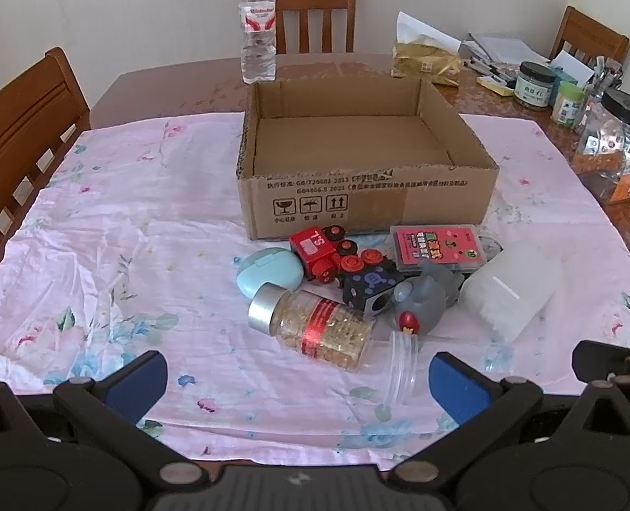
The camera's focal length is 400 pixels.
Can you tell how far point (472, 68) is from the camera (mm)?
765 millimetres
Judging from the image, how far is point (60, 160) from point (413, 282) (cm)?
54.1 centimetres
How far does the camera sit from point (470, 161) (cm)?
41.3 centimetres
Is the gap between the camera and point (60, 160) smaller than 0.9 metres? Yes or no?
yes
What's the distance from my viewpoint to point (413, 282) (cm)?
29.9 centimetres
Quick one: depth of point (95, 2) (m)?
1.092 metres
